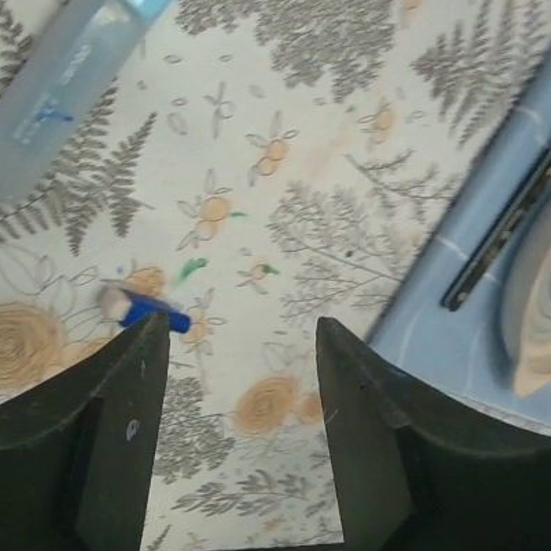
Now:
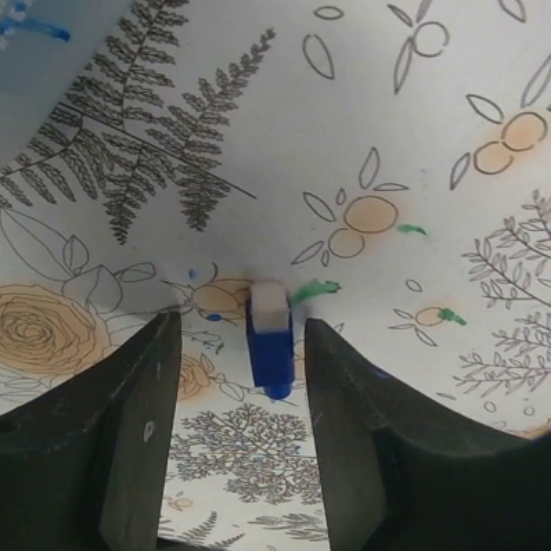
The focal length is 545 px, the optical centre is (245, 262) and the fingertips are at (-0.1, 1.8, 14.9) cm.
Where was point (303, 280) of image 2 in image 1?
[185, 261]
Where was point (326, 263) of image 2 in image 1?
[196, 246]
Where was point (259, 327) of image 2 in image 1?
[163, 302]
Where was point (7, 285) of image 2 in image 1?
out of view
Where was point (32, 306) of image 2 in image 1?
[11, 322]
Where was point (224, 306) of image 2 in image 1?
[141, 291]
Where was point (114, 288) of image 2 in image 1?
[70, 292]
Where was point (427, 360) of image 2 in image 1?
[263, 306]
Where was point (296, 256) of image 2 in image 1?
[179, 245]
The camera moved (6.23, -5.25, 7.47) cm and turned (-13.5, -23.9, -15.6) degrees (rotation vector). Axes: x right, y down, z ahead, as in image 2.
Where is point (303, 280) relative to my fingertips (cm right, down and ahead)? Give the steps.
Same point in image 1: (185, 261)
Lens distortion: small
Corrected for the turn = (185, 261) rotated by (13.5, 23.9, 15.6) degrees = (440, 142)
Disparity in y = 142 - 280 = -138 px
Pixels from centre = 142 - 262 = -120 px
Depth = (focal length × move down - pixels from centre × move ahead) / disparity = (545 × (-5.25) - (-120) × 7.47) / (-138) = (-2861.25 - (-896.4)) / (-138) = -1964.85 / (-138) = 14.2 cm
Right of the camera = (x - centre x) × depth / focal length = (303 - 245) × 14.2 / 545 = 1.5 cm
Down from the camera = (y - centre y) × depth / focal length = (280 - 262) × 14.2 / 545 = 0.5 cm
Offset = (right, down, depth) - fingertips = (1.5, 0.5, 14.2) - (-0.1, 1.8, 14.9) = (1.6, -1.3, -0.7) cm
Between the fingers? maybe
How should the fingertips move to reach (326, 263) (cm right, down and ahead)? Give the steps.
Same point in image 1: (196, 246)
Lens distortion: small
Corrected for the turn = (196, 246) rotated by (13.5, 23.9, 15.6) degrees = (457, 128)
Disparity in y = 128 - 263 = -135 px
Pixels from centre = 128 - 262 = -134 px
Depth = (focal length × move down - pixels from centre × move ahead) / disparity = (545 × (-5.25) - (-134) × 7.47) / (-135) = (-2861.25 - (-1000.98)) / (-135) = -1860.27 / (-135) = 13.8 cm
Right of the camera = (x - centre x) × depth / focal length = (326 - 245) × 13.8 / 545 = 2.1 cm
Down from the camera = (y - centre y) × depth / focal length = (263 - 262) × 13.8 / 545 = 0.0 cm
Offset = (right, down, depth) - fingertips = (2.1, 0.0, 13.8) - (-0.1, 1.8, 14.9) = (2.2, -1.8, -1.1) cm
Between the fingers? no
